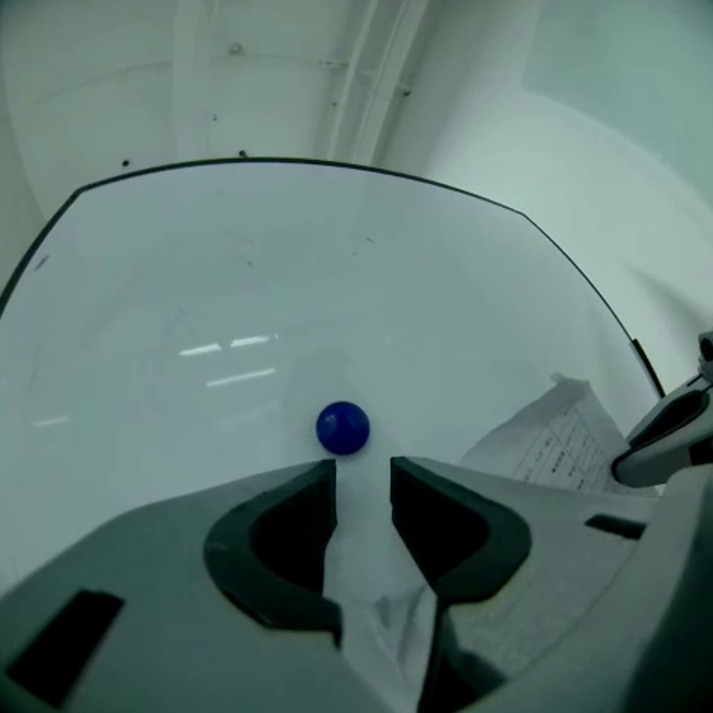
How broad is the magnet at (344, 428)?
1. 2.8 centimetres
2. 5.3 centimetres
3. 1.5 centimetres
1
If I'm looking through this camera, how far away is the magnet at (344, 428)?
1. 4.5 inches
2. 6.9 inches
1
